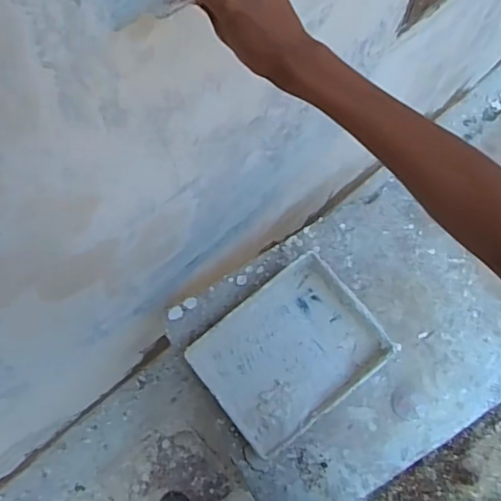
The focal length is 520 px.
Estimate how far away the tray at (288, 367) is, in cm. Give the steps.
Edges: (221, 407), (357, 298)
Real size ≈ 37.3 cm
Size in the image = sqrt((357 - 221)^2 + (407 - 298)^2) = 174 px
Distance = focal length * real size / size in the image = 520 * 37.3 / 174 = 111.5 cm
